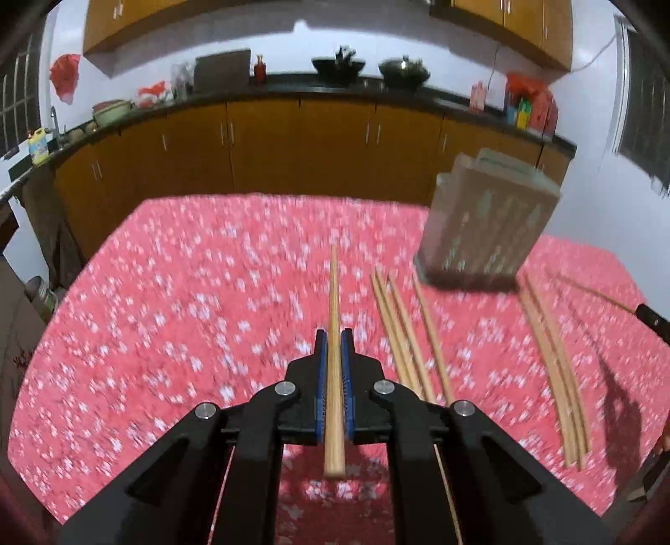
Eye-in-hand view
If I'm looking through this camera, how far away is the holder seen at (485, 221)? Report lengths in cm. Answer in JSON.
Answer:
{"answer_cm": 21.1}
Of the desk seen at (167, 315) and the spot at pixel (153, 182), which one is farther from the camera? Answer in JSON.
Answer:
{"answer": "spot at pixel (153, 182)"}
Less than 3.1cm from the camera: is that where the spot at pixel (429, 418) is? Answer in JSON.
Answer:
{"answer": false}
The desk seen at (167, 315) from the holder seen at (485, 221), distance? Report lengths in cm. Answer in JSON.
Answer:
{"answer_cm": 31.9}
